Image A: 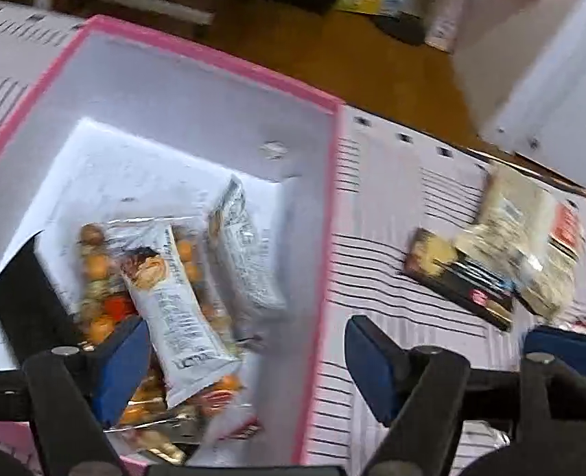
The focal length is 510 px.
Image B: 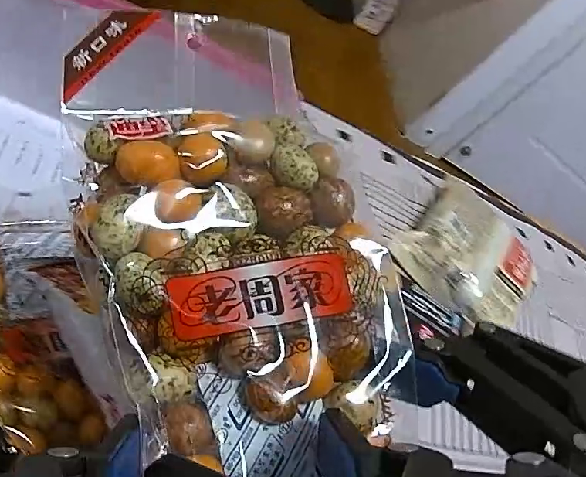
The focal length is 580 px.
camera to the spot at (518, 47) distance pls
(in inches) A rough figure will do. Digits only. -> 53
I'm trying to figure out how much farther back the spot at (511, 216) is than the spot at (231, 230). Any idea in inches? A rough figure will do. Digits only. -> 21
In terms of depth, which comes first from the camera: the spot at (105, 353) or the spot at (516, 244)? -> spot at (105, 353)
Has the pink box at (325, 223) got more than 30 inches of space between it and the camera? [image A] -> No.
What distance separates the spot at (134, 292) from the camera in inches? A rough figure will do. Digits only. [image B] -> 6
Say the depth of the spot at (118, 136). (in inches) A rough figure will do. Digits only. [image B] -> 7
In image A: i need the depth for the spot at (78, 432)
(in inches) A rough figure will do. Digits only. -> 3
